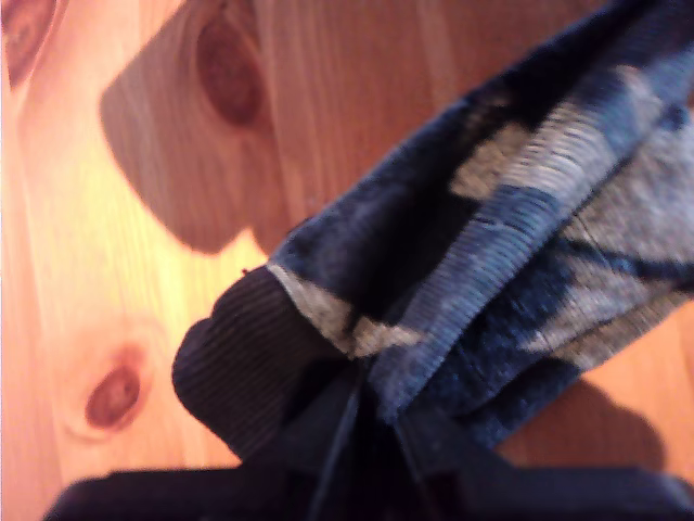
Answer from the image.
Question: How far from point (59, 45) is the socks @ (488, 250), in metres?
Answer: Estimated: 0.159 m.

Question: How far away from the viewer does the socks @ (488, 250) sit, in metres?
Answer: 0.109 m.

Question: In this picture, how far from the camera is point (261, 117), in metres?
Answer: Roughly 0.149 m.

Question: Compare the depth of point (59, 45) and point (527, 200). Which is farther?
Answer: Point (59, 45) lies farther out.

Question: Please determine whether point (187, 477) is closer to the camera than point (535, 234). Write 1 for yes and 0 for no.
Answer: 1

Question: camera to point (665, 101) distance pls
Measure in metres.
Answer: That's 0.115 m.

